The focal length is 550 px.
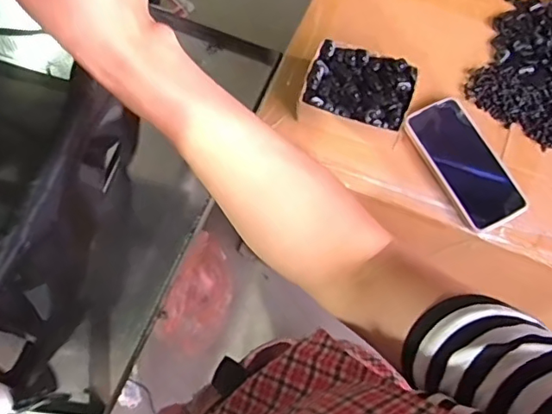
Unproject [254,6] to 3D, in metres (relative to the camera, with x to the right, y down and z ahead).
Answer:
(-0.071, -0.672, 1.798)

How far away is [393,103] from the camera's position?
620 millimetres

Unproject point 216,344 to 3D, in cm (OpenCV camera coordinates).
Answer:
(-14.6, 33.5, 136.9)

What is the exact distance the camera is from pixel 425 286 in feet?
1.095

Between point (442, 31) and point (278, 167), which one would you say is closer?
point (278, 167)

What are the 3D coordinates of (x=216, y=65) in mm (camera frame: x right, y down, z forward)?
(-93, -222, 851)

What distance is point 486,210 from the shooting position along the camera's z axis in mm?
628

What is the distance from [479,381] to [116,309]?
55.7 centimetres

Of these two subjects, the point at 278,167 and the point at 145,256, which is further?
the point at 145,256

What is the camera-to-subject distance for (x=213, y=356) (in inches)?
53.56

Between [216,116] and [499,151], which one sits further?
[499,151]

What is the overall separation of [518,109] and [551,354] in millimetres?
482

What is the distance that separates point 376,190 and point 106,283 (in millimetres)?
373

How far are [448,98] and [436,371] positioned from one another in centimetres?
44.8

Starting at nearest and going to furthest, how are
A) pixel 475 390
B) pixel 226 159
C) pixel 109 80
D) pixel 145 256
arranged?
pixel 475 390 < pixel 109 80 < pixel 226 159 < pixel 145 256

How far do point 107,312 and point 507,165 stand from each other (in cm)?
54.5

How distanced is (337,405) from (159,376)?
3.626 feet

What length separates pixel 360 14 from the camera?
718mm

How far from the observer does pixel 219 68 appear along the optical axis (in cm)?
85.1

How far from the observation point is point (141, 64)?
307 mm

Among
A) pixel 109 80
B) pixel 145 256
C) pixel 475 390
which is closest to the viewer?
pixel 475 390

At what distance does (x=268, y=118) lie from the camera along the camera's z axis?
68.1cm

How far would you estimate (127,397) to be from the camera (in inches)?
51.51
